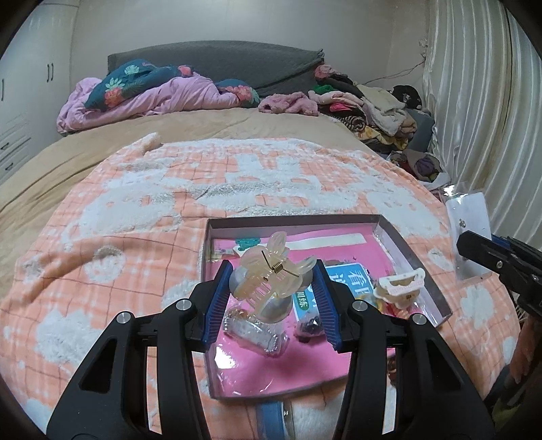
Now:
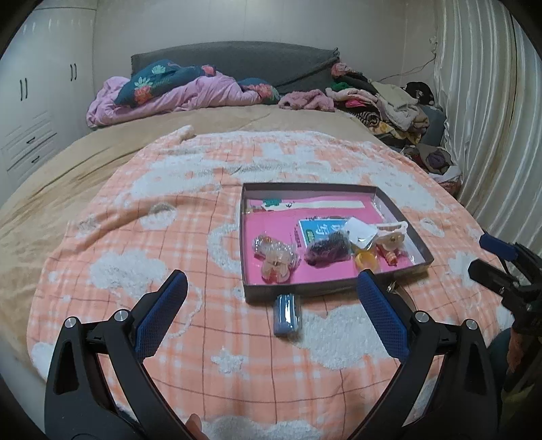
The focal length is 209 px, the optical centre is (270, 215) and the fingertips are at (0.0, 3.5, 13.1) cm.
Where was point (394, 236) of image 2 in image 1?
[411, 292]
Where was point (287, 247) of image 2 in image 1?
[271, 328]
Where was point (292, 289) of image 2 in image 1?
[281, 397]
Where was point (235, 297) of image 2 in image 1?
[202, 394]
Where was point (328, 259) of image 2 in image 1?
[326, 335]
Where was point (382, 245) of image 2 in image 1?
[394, 304]
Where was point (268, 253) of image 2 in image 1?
[243, 336]
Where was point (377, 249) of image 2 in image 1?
[387, 306]
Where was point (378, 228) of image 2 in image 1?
[391, 283]
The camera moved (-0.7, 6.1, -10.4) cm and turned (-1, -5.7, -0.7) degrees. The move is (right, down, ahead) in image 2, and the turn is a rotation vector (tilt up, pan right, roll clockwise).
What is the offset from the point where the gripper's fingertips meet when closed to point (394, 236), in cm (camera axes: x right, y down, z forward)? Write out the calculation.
Match in image 1: (411, 292)
Lens distortion: too large to triangulate
Estimated depth ≈ 28.9 cm
Right of the camera ≈ 19.7 cm
Down from the camera ≈ 3.3 cm
From the fingertips = (right, down, depth) − fingertips = (19.7, 3.3, 28.9) − (0.0, 3.5, 13.1) = (19.7, -0.2, 15.8) cm
Would closing now pinch that exact spot? no
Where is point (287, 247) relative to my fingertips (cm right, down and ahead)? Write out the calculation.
Match in image 1: (271, 328)
Lens distortion: too large to triangulate
Estimated depth ≈ 29.1 cm
Right of the camera = (x − centre x) × depth ÷ focal length = (287 − 270) × 29.1 ÷ 209 = 2.4 cm
Down from the camera = (y − centre y) × depth ÷ focal length = (247 − 215) × 29.1 ÷ 209 = 4.5 cm
From the fingertips = (right, down, depth) − fingertips = (2.4, 4.5, 29.1) − (0.0, 3.5, 13.1) = (2.4, 1.0, 16.0) cm
Would closing now pinch that exact spot? no
